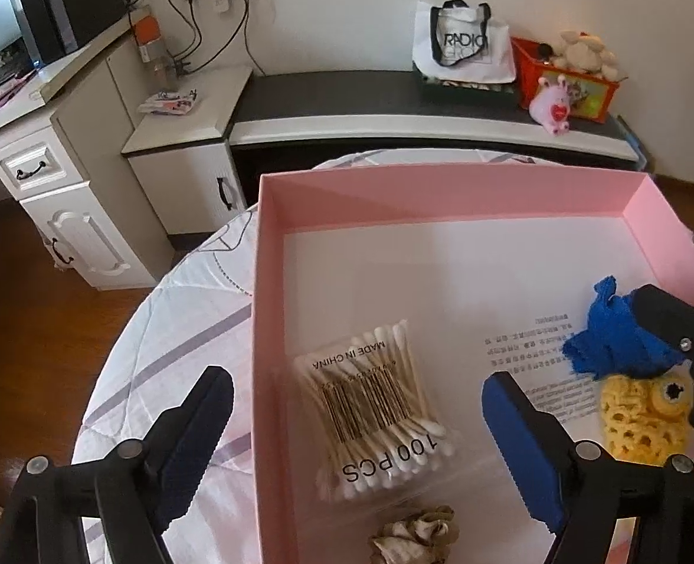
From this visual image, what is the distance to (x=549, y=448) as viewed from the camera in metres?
0.070

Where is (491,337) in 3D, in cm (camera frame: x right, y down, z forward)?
(8.3, 3.2, 20.2)

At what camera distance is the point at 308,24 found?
0.882m

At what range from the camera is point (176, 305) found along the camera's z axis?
0.243m

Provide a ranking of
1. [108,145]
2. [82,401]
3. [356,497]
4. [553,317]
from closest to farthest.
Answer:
[356,497] < [553,317] < [108,145] < [82,401]

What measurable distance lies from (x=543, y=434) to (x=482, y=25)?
1031 mm

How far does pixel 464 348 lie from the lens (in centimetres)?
19.9

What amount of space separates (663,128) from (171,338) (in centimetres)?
176.7

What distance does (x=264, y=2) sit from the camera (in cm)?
81.3

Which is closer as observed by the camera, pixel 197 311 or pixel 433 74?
pixel 197 311

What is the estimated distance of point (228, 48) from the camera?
0.928m

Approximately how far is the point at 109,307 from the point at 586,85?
171.6cm

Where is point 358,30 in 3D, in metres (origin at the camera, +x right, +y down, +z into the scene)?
(0.025, -0.721, 0.900)

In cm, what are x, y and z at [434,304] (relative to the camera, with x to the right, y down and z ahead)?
(5.1, 1.3, 21.4)

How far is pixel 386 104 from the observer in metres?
0.936

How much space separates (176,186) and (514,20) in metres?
1.084

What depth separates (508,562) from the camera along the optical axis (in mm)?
138

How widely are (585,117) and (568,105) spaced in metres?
0.167

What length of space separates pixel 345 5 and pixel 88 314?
1327 millimetres

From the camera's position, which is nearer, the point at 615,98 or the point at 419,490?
the point at 419,490

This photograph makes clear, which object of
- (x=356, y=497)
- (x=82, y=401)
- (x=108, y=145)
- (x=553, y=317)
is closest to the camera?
(x=356, y=497)

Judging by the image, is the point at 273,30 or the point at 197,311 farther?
the point at 273,30

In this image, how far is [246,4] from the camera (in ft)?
2.669
